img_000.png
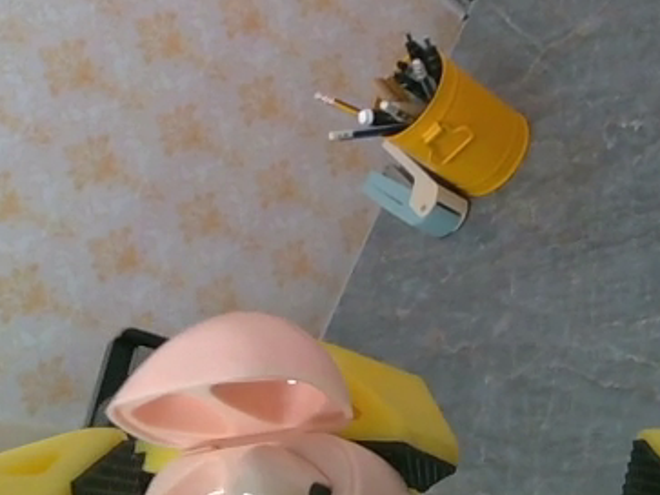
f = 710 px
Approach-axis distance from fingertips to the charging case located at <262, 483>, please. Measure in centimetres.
roughly 1.1 cm
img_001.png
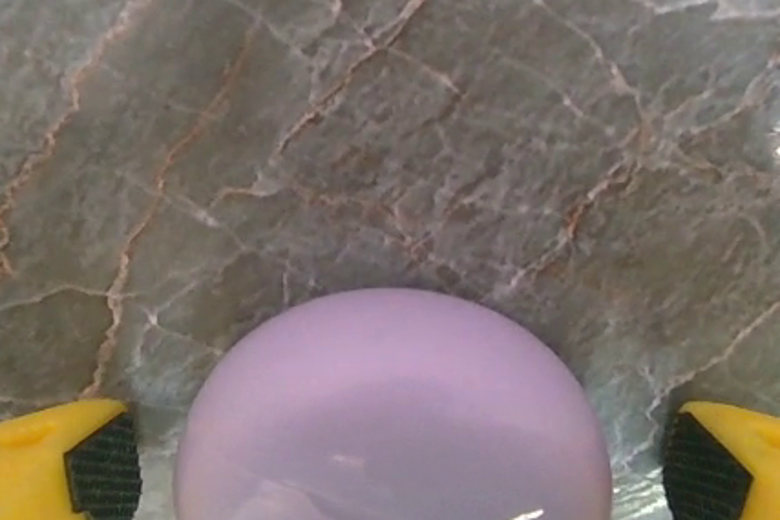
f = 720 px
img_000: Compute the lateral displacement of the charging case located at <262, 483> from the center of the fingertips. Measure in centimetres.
left: 1.8 cm
